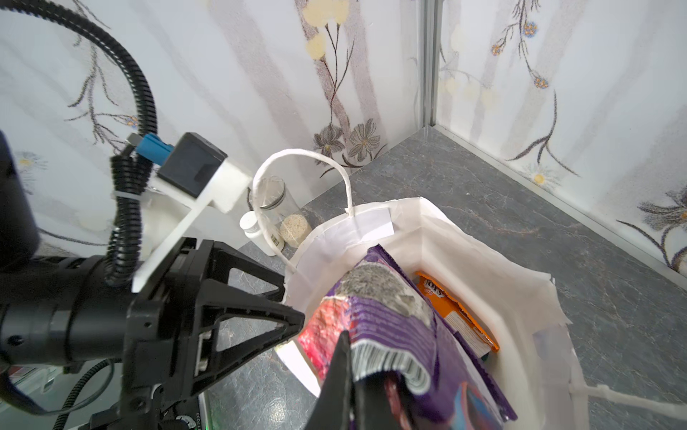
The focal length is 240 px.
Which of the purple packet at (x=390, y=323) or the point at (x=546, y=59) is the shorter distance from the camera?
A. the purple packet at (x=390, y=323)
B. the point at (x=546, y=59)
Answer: A
